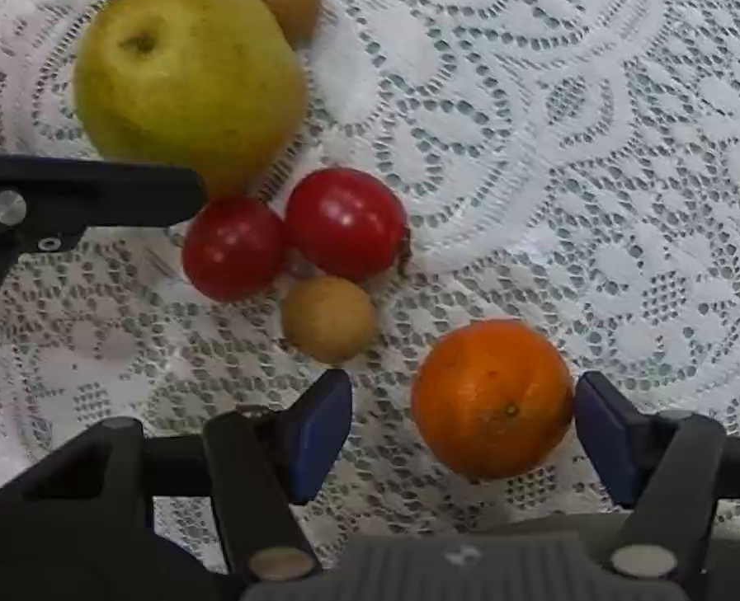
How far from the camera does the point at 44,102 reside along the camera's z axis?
7.89 inches

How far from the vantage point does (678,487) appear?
0.234 ft

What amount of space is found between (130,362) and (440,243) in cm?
11.0

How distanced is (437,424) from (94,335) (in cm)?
12.4

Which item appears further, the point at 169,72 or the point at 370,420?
the point at 370,420

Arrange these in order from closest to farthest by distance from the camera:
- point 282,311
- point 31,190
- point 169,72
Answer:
point 31,190, point 169,72, point 282,311

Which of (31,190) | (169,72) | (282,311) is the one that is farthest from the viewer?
(282,311)

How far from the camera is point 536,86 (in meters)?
0.183

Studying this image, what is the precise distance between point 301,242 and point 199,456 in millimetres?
90

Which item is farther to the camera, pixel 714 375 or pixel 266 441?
pixel 714 375

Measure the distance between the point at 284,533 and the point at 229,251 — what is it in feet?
0.373

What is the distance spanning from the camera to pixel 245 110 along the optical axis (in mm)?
139

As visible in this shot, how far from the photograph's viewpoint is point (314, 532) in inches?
7.47

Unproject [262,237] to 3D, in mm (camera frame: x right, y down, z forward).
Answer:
(-30, -17, 169)

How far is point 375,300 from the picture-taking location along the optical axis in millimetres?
189

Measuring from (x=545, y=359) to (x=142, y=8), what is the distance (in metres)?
0.128

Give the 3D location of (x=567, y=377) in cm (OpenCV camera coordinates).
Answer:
(4.8, 2.0, 14.6)

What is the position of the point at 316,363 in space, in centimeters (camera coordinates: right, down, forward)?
(-1.7, 1.9, 19.1)

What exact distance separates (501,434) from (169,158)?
10.1 cm

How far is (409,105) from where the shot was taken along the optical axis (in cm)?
18.9

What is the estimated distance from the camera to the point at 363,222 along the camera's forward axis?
164 mm

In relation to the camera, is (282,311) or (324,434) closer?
(324,434)

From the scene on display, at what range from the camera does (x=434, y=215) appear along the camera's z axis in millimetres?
187
